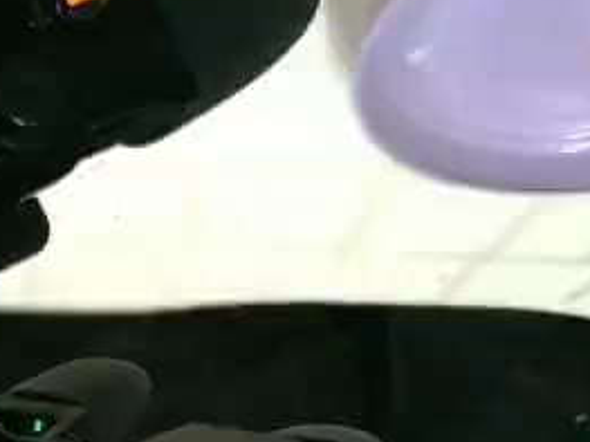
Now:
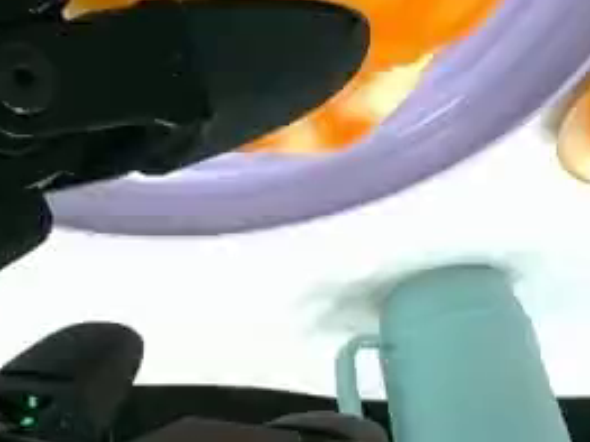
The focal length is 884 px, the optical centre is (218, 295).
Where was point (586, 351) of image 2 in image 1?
out of view
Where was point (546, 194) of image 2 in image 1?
out of view
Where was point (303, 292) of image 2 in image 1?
out of view
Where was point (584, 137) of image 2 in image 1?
out of view
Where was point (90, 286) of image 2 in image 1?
[452, 226]
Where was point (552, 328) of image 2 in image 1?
out of view
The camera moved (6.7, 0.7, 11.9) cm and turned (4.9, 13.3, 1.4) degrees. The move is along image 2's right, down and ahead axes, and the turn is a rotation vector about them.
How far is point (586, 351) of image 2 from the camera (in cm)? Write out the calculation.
Match in image 1: out of view, so can't triangulate
Depth ≈ 54.1 cm
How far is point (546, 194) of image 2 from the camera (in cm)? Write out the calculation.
Match in image 1: out of view, so can't triangulate
Depth ≈ 35.0 cm
